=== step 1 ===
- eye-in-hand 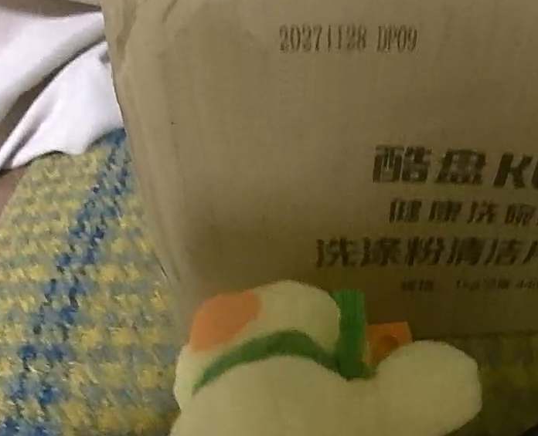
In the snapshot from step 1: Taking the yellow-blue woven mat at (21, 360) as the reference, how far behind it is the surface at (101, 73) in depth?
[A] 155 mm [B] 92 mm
A
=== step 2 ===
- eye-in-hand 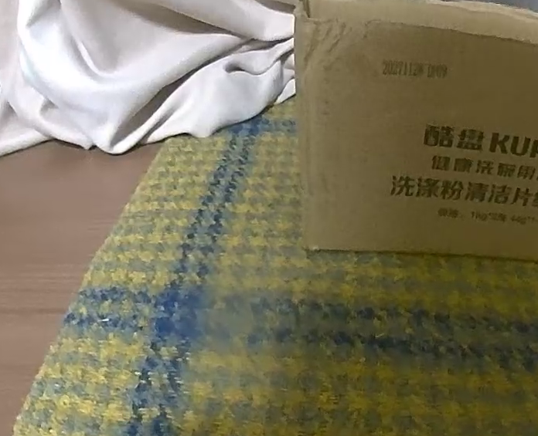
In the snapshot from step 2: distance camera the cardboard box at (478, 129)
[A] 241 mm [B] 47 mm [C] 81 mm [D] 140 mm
A
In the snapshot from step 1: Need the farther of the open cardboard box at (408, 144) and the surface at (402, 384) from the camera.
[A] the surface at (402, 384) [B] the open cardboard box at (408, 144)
B
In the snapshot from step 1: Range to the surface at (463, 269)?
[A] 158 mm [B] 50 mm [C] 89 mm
A
